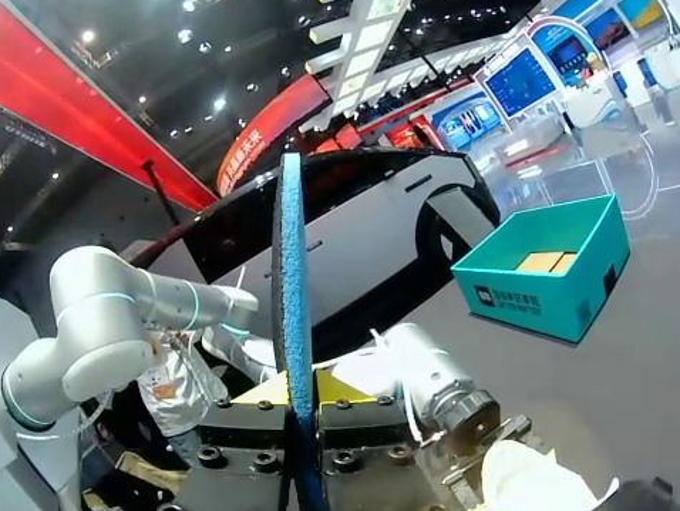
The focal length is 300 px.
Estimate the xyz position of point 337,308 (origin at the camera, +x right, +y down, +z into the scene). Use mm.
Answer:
(-16, 472, 2697)

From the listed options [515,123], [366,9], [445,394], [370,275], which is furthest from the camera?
[515,123]

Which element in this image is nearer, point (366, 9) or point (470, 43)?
point (366, 9)

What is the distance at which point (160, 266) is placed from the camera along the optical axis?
247.3cm

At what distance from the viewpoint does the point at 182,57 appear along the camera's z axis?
4066 mm

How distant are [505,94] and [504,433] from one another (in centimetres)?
823.9

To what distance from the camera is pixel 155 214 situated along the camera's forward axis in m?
5.22

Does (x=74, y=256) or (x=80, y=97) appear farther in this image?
(x=80, y=97)

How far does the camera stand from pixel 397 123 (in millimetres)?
7025

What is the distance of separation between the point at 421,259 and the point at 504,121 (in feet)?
19.30

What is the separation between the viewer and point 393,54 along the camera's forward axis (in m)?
6.46

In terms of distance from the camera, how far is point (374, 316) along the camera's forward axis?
277.7 cm

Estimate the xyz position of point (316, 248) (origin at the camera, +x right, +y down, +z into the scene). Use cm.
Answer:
(-20.8, -6.4, 267.1)

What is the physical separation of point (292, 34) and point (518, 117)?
17.842 feet

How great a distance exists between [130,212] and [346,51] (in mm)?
5884

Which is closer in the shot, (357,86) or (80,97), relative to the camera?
(80,97)

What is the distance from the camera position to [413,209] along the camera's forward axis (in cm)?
283.8

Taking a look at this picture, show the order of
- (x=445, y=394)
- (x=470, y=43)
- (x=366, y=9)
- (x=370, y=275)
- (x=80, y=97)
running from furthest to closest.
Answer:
(x=470, y=43)
(x=366, y=9)
(x=80, y=97)
(x=370, y=275)
(x=445, y=394)

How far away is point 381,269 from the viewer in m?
2.77

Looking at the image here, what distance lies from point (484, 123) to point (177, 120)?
7213 millimetres

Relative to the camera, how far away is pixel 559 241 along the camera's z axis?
660 mm

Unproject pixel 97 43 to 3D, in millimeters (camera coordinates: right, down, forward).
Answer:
(-3732, -3529, 2721)

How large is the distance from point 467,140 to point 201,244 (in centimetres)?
651.0
